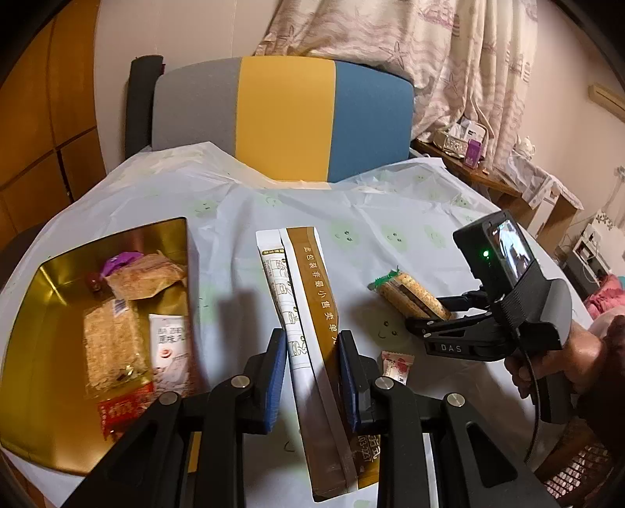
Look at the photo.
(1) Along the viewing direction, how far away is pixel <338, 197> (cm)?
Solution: It's roughly 44.8 centimetres from the lens.
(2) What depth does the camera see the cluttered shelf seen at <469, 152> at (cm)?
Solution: The camera is 84.4 centimetres from the cluttered shelf seen at <469, 152>.
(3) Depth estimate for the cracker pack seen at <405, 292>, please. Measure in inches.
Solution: It's about 10.7 inches away.
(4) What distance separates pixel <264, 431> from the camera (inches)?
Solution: I'd say 2.5 inches.
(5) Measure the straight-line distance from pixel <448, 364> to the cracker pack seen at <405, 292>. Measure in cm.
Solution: About 10.0 centimetres, straight-line.
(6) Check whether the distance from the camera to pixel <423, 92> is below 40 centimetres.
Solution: no
